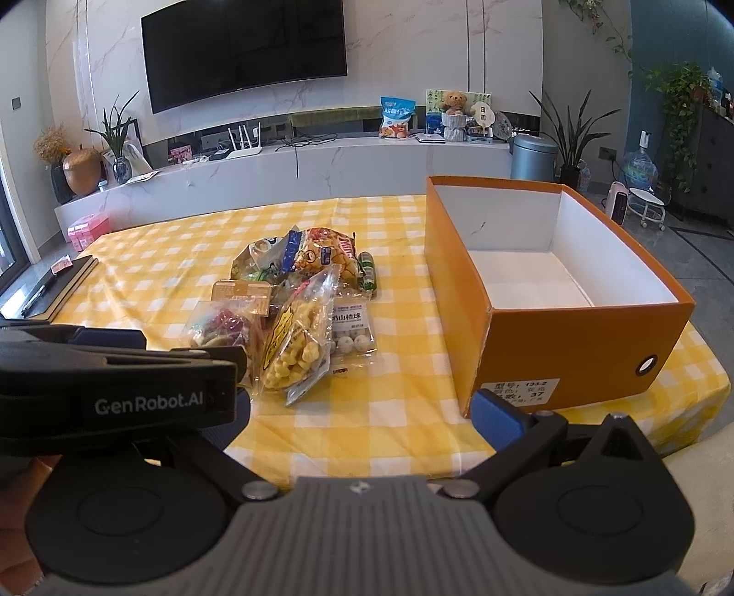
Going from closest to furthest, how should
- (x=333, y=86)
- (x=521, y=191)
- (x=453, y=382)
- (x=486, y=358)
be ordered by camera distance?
(x=486, y=358), (x=453, y=382), (x=521, y=191), (x=333, y=86)

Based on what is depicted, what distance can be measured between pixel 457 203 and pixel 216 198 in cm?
173.7

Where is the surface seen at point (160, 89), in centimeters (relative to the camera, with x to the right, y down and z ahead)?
(-121.3, -132.6, 148.6)

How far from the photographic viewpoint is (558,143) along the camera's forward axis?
1.71 metres

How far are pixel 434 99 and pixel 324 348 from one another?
6.275ft

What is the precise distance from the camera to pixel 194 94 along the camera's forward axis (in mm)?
1541

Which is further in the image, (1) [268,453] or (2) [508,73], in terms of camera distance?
(2) [508,73]

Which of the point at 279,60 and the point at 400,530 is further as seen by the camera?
the point at 279,60

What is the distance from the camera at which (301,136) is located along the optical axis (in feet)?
6.04

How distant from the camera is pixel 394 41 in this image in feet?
4.83

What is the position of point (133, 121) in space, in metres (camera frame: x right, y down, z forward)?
(-1.517, -1.248, 1.657)

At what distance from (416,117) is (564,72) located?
1049mm

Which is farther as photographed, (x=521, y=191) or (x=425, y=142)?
(x=425, y=142)

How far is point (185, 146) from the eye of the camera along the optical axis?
6.039 feet

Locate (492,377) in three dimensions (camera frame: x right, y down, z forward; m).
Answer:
(0.095, 0.050, 0.237)

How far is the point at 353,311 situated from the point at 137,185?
2090 mm

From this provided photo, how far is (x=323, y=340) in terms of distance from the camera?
0.27 m

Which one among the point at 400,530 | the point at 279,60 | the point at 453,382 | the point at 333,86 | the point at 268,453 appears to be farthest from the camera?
the point at 333,86

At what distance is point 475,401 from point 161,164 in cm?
249.3

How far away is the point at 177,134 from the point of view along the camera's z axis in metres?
1.78

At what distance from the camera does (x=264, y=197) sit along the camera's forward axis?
1805 millimetres

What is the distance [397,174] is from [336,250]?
1.51 m

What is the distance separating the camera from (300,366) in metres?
0.27
